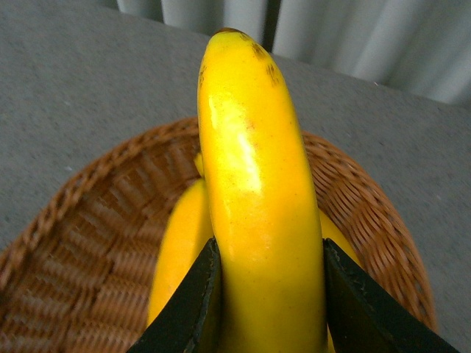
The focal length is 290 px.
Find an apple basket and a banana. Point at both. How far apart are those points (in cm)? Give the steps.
Apple basket: at (77, 271), depth ≈ 20.7 cm
Banana: at (263, 209), depth ≈ 8.2 cm
Offset in the image plane ≈ 13.3 cm
Depth offset = 20.7 − 8.2 = 12.5 cm
Distance = √(offset in the image plane² + depth offset²) = √(13.3² + 12.5²) = 18.3 cm
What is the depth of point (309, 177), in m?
0.091
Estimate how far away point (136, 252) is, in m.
0.238
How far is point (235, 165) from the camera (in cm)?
8.7
